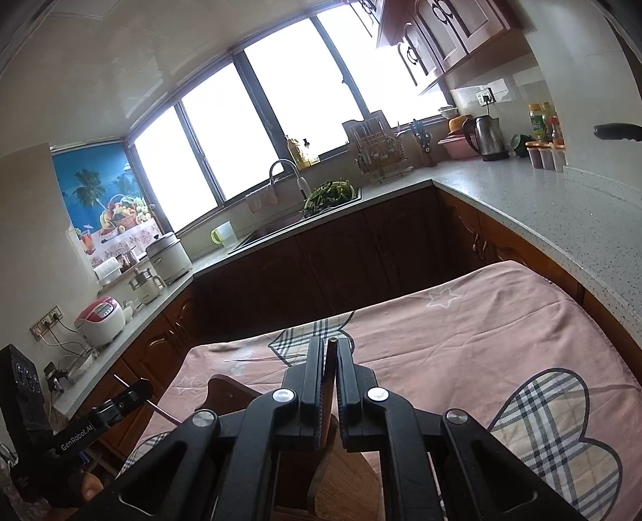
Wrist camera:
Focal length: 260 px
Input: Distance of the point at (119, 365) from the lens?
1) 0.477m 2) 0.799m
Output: 2)
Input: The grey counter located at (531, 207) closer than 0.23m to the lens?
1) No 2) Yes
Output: 1)
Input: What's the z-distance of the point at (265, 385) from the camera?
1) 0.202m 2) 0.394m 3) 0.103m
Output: 2)
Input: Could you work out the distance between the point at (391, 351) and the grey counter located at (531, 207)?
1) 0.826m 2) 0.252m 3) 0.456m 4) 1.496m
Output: 3)
